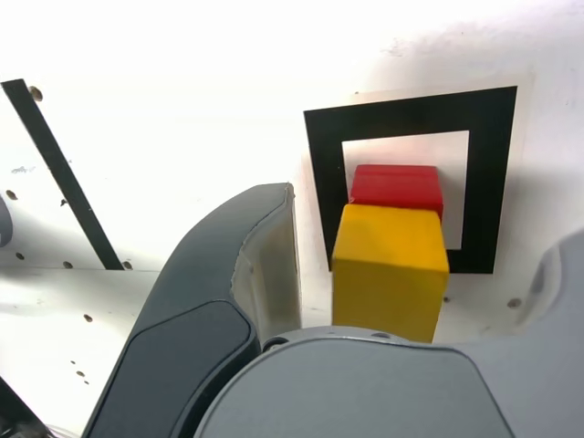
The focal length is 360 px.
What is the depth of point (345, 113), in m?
0.18
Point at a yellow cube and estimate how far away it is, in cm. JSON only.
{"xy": [390, 262], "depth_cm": 12.6}
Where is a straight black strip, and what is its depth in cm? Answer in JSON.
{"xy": [33, 120], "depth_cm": 23.2}
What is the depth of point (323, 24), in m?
0.16
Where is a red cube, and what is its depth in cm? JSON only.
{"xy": [380, 184], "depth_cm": 16.8}
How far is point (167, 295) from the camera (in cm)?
7.8
